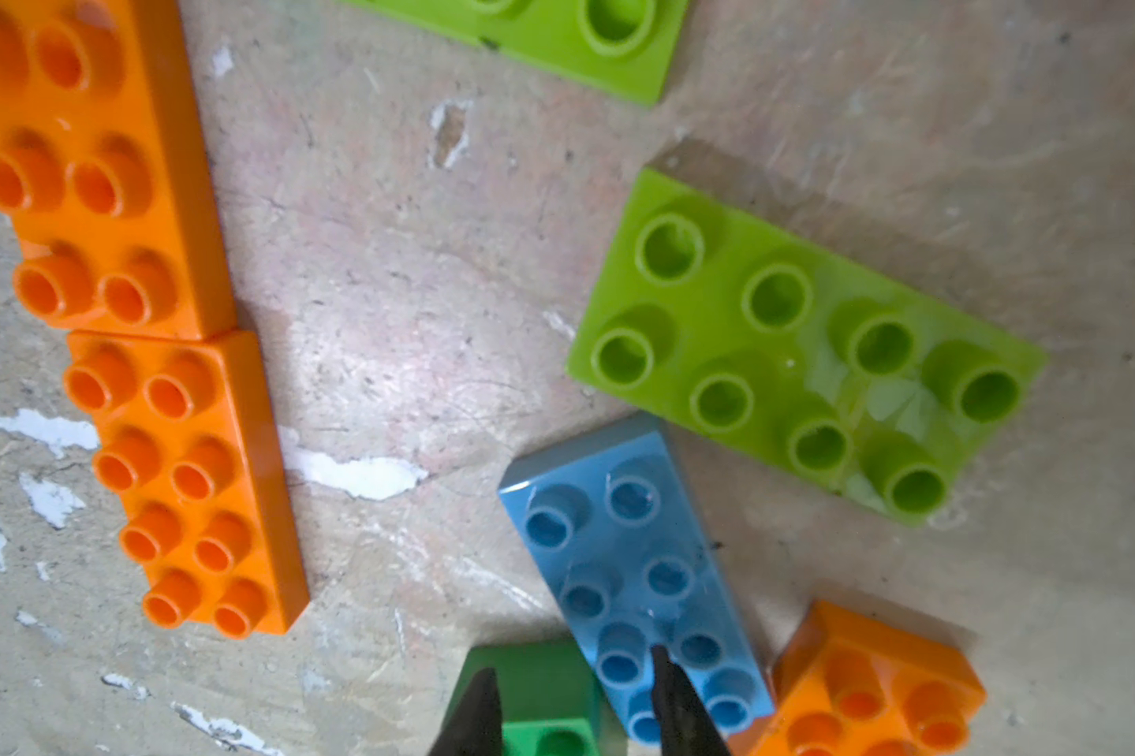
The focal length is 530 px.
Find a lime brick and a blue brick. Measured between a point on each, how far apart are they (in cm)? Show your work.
Lime brick: pixel (742, 331), depth ≈ 8.0 cm
Blue brick: pixel (595, 496), depth ≈ 9.4 cm
Offset in the image plane ≈ 3.3 cm
Depth offset = 9.4 − 8.0 = 1.4 cm
Total distance = √(offset in the image plane² + depth offset²) = √(3.3² + 1.4²) = 3.6 cm
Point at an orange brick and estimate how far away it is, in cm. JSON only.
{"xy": [58, 29], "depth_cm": 7.4}
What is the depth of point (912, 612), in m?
0.106
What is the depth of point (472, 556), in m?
0.115
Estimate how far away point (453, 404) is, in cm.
10.2
